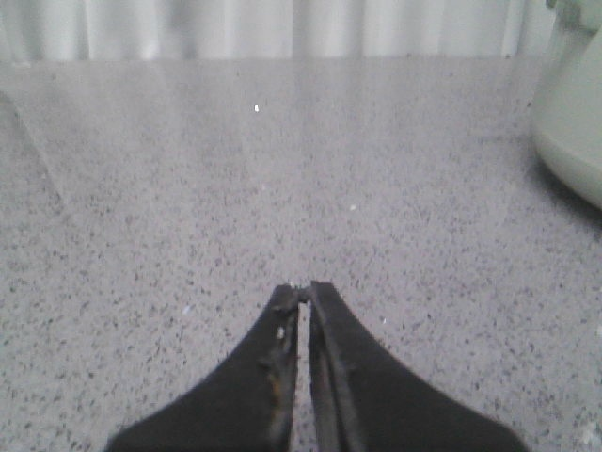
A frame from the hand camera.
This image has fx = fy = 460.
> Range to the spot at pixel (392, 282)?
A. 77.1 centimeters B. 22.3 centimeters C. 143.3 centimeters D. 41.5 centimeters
B. 22.3 centimeters
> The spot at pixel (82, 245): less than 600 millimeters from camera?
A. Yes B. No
A. Yes
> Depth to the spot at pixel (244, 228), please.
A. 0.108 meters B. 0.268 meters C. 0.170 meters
B. 0.268 meters
